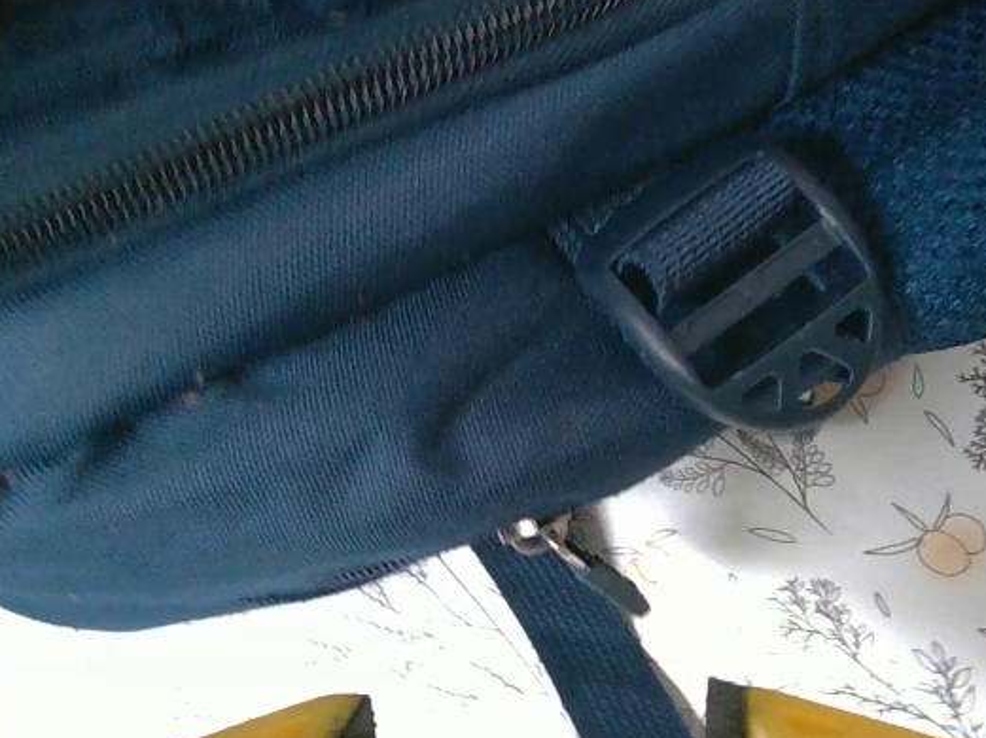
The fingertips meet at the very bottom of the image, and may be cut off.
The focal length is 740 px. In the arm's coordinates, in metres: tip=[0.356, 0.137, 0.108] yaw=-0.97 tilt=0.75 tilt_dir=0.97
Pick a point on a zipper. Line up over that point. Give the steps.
Zipper: pixel (309, 114)
Going straight down, the gripper lands at: (664, 678)
Error right in the picture ~ -0.019 m
Error up in the picture ~ 0.073 m
Picture right, in the arm's axes = (cos(yaw), sin(yaw)) = (cos(-0.97), sin(-0.97)) = (0.565, -0.825)
Picture up, in the arm's axes = (-sin(yaw), cos(yaw)) = (0.825, 0.565)
Move = error right * picture right + error up * picture up = -0.019 * (0.565, -0.825) + 0.073 * (0.825, 0.565) = (0.049, 0.057) m
Goal = tip + move = (0.356, 0.137) + (0.049, 0.057) = (0.405, 0.194) m
Distance to move = sqrt(0.049**2 + 0.057**2) = 0.075 m
Lined up before moving (within 0.02 m)? 0.075 >= 0.02, so no
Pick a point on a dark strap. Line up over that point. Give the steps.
Dark strap: pixel (629, 723)
Going straight down, the gripper lands at: (664, 678)
Error right in the picture ~ -0.010 m
Error up in the picture ~ -0.010 m
Picture right, in the arm's axes = (cos(yaw), sin(yaw)) = (cos(-0.97), sin(-0.97)) = (0.565, -0.825)
Picture up, in the arm's axes = (-sin(yaw), cos(yaw)) = (0.825, 0.565)
Move = error right * picture right + error up * picture up = -0.010 * (0.565, -0.825) + (-0.010) * (0.825, 0.565) = (-0.014, 0.003) m
Goal = tip + move = (0.356, 0.137) + (-0.014, 0.003) = (0.342, 0.140) m
Distance to move = sqrt((-0.014)**2 + 0.003**2) = 0.014 m
Lined up before moving (within 0.02 m)? 0.014 < 0.02, so yes
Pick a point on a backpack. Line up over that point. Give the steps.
Backpack: pixel (326, 288)
Going straight down, the gripper lands at: (664, 678)
Error right in the picture ~ -0.023 m
Error up in the picture ~ 0.056 m
Picture right, in the arm's axes = (cos(yaw), sin(yaw)) = (cos(-0.97), sin(-0.97)) = (0.565, -0.825)
Picture up, in the arm's axes = (-sin(yaw), cos(yaw)) = (0.825, 0.565)
Move = error right * picture right + error up * picture up = -0.023 * (0.565, -0.825) + 0.056 * (0.825, 0.565) = (0.033, 0.051) m
Goal = tip + move = (0.356, 0.137) + (0.033, 0.051) = (0.389, 0.188) m
Distance to move = sqrt(0.033**2 + 0.051**2) = 0.061 m
Lined up before moving (within 0.02 m)? 0.061 >= 0.02, so no
